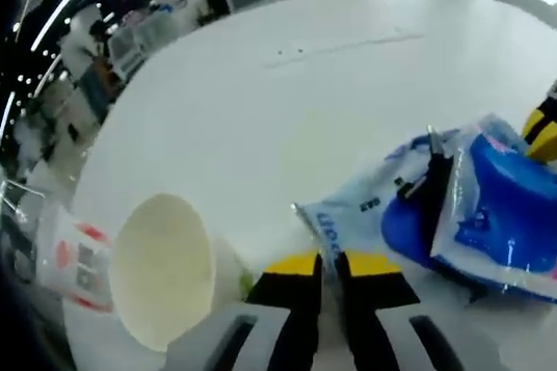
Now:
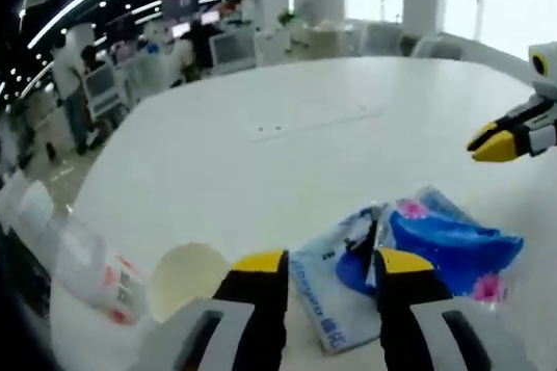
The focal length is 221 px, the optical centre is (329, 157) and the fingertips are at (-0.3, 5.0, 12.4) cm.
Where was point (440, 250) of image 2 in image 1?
[531, 201]
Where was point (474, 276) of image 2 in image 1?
out of view
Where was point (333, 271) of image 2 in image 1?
[376, 228]
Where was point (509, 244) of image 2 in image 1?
out of view
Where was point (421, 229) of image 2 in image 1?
[510, 168]
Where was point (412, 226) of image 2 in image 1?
[499, 161]
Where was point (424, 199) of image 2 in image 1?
[490, 130]
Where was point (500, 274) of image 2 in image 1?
out of view
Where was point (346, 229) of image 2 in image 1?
[395, 165]
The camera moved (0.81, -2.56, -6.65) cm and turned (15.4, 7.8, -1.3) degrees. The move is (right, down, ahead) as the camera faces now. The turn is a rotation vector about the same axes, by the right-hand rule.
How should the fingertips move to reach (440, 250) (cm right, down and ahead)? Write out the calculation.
Same point in image 1: (531, 201)
Lens distortion: too large to triangulate
Estimated depth ≈ 14.8 cm
Right of the camera ≈ 8.8 cm
Down from the camera ≈ 7.4 cm
Offset = (right, down, depth) - fingertips = (8.8, 7.4, 14.8) - (-0.3, 5.0, 12.4) = (9.1, 2.4, 2.4) cm
Between the fingers? no
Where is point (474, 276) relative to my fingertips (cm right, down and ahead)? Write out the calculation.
Same point in image 1: out of view, so can't triangulate
Estimated depth ≈ 13.8 cm
Right of the camera ≈ 12.4 cm
Down from the camera ≈ 10.2 cm
Offset = (right, down, depth) - fingertips = (12.4, 10.2, 13.8) - (-0.3, 5.0, 12.4) = (12.7, 5.2, 1.4) cm
Between the fingers? no
